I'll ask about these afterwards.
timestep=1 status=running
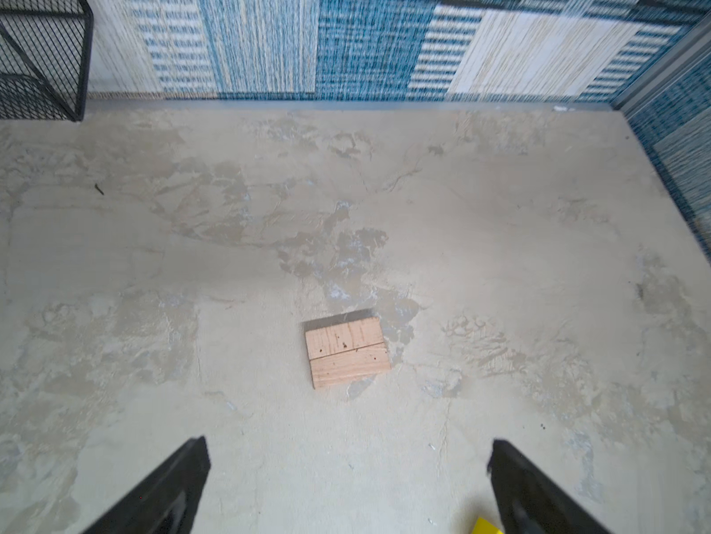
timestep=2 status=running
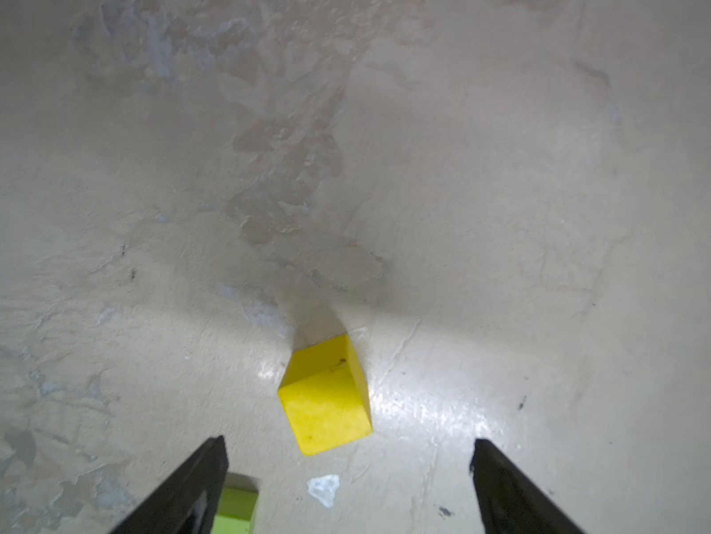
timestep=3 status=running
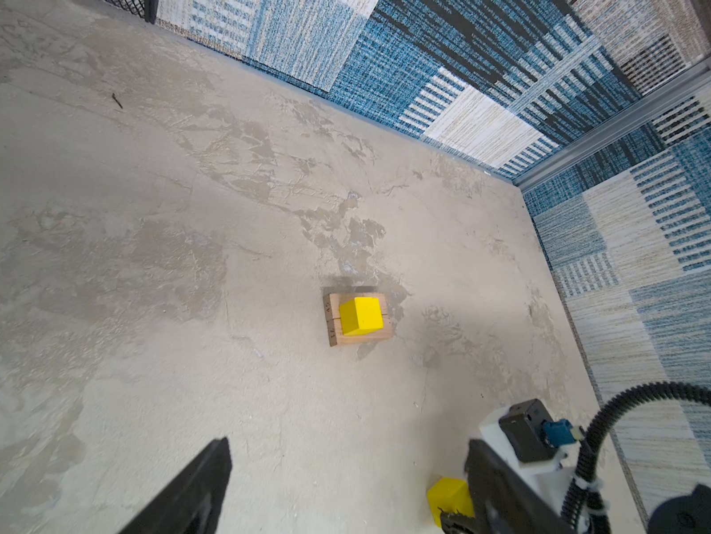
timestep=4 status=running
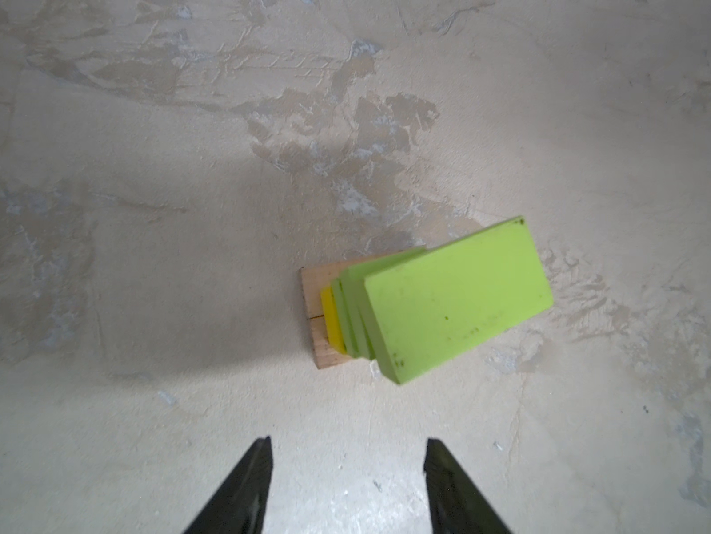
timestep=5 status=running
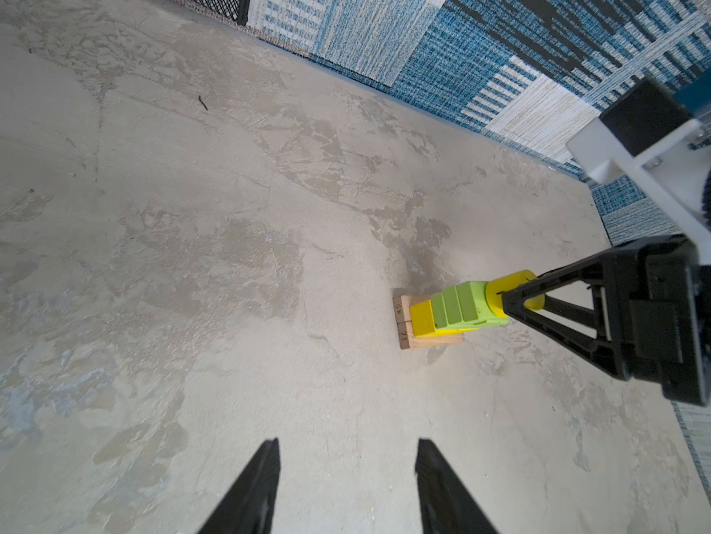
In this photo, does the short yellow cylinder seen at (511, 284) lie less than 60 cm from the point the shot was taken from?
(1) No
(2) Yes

(2) Yes

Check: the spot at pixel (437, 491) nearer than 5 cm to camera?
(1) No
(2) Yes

(1) No

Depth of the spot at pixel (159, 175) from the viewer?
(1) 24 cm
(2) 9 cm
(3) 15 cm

(1) 24 cm

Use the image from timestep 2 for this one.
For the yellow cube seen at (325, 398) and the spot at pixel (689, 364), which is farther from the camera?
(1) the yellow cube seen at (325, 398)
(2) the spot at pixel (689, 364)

(2) the spot at pixel (689, 364)

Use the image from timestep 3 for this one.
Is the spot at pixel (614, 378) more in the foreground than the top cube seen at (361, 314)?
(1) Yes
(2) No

(2) No

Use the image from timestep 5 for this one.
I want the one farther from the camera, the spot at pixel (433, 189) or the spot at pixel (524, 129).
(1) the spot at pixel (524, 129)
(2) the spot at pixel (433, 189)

(1) the spot at pixel (524, 129)

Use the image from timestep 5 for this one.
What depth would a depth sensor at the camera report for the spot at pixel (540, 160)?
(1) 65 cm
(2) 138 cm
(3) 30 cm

(1) 65 cm

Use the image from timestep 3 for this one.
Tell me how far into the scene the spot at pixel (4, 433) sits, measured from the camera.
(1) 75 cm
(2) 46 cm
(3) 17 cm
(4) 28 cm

(3) 17 cm

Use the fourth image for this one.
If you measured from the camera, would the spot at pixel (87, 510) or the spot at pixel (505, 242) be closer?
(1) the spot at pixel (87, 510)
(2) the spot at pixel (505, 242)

(2) the spot at pixel (505, 242)

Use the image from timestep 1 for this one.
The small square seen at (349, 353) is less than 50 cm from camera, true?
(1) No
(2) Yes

(2) Yes

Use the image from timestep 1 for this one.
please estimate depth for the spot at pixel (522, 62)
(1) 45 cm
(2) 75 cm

(1) 45 cm

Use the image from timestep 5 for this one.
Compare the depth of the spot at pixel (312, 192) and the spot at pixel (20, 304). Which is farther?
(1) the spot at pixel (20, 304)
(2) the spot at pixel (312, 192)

(2) the spot at pixel (312, 192)

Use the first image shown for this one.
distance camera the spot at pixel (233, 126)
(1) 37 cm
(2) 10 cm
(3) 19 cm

(1) 37 cm

